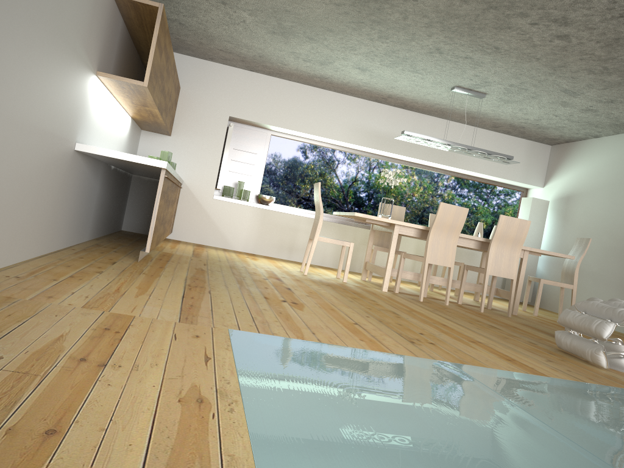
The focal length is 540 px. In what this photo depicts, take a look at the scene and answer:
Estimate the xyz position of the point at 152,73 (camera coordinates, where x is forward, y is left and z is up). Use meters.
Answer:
(4.32, 1.28, 1.16)

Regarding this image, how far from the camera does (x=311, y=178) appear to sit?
8.03 m

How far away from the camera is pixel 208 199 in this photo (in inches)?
288

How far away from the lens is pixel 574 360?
139 inches

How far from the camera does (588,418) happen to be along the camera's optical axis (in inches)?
83.5

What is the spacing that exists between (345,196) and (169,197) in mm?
3450

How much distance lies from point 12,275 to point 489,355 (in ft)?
8.58

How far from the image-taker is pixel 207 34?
6156mm

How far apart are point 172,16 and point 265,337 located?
449cm

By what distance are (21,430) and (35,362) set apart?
456mm

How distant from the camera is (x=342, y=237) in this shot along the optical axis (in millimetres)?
7698

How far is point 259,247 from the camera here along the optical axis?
24.5ft

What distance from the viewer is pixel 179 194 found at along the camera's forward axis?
7.19 metres

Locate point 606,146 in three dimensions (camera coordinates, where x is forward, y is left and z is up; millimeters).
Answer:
(7140, -3895, 942)

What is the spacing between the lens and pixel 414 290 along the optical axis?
6.59 metres

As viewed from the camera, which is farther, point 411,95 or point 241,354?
point 411,95

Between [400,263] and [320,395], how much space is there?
13.7ft

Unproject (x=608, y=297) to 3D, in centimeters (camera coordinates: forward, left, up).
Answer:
(661, -363, -97)

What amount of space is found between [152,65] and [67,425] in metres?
3.53

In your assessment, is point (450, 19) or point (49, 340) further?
point (450, 19)

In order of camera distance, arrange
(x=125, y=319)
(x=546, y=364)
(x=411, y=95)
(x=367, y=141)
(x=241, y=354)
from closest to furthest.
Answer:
(x=241, y=354) < (x=125, y=319) < (x=546, y=364) < (x=411, y=95) < (x=367, y=141)

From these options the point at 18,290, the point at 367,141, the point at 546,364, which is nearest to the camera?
the point at 18,290

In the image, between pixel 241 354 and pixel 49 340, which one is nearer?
pixel 49 340
